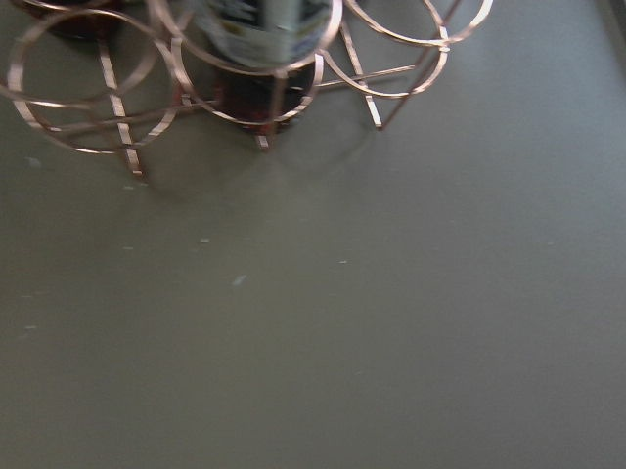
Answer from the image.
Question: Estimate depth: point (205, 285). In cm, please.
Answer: 30.8 cm

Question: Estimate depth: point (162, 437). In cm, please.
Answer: 28.9 cm

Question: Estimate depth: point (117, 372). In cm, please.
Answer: 29.0 cm

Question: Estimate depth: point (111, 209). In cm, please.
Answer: 30.4 cm

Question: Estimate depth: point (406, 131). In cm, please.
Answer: 35.2 cm

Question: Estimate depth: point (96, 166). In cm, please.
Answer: 30.7 cm

